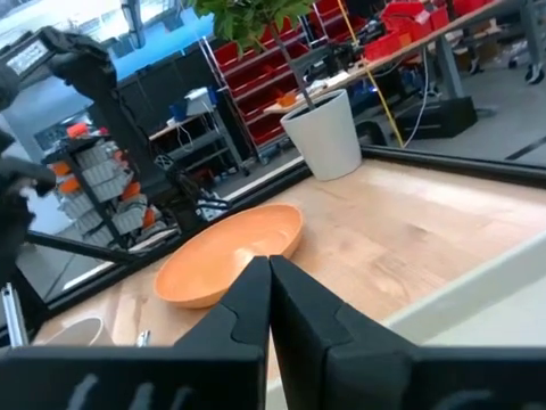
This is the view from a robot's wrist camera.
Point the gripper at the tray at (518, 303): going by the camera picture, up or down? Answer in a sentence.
Go down.
